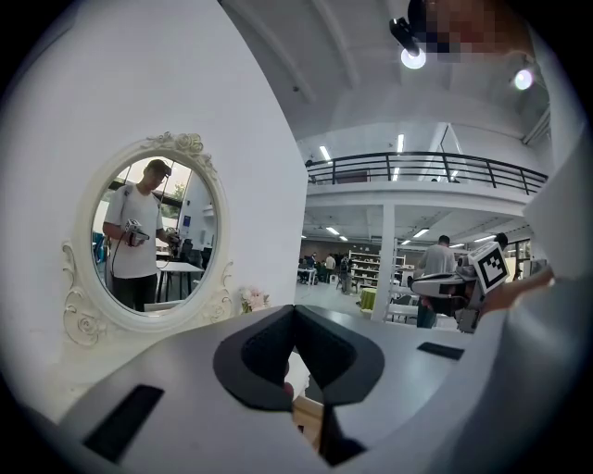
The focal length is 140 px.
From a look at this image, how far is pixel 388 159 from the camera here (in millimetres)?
2492

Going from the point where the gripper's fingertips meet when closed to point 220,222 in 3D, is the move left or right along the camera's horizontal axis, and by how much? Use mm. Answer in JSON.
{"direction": "left", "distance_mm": 309}

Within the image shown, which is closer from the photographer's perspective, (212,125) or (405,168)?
(212,125)

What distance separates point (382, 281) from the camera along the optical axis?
2.247 m

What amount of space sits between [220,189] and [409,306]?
11.934 feet

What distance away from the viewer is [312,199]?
3.194m

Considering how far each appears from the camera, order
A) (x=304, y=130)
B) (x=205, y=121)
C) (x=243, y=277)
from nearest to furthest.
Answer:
(x=205, y=121) < (x=243, y=277) < (x=304, y=130)

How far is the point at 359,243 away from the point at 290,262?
4960 millimetres

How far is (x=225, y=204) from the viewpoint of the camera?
1.798ft

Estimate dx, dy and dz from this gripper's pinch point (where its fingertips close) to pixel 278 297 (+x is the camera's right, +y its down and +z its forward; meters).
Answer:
(-0.112, 0.372, 0.841)

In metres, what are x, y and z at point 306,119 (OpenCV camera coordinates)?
(0.390, -3.494, 3.399)

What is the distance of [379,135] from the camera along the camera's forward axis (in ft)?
10.546

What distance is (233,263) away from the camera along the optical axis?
606 mm

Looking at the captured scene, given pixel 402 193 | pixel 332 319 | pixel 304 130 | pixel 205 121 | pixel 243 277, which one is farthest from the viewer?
pixel 304 130

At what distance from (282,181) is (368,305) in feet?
11.418

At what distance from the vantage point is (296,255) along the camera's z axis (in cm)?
116.9

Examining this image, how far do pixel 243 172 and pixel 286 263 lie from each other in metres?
0.682

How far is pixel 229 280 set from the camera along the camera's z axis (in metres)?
0.587

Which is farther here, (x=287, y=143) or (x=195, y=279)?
(x=287, y=143)

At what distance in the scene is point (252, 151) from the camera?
2.138 feet

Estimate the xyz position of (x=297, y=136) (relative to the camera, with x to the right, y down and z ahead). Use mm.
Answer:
(161, -3336, 3999)

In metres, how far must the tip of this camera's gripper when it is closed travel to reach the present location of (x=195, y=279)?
0.542

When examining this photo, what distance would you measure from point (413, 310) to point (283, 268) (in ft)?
9.808

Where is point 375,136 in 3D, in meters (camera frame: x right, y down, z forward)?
(2.469, -3.045, 3.286)

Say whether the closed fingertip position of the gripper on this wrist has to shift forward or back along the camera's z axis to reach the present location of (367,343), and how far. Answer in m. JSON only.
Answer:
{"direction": "back", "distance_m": 0.056}

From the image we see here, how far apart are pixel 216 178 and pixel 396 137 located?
5032 millimetres

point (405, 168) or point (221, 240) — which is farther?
point (405, 168)
